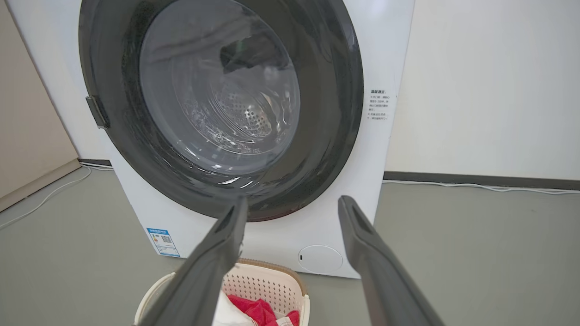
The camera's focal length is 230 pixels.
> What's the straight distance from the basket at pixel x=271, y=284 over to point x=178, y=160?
My estimate is 33.3 cm.
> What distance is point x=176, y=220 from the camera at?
Approximately 59.1 cm.
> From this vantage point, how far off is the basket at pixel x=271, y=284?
Looks like 49.3 cm.
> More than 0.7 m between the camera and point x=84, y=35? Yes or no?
no
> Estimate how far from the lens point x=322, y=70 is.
Approximately 32.4 cm.
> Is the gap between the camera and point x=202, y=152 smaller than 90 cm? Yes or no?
yes
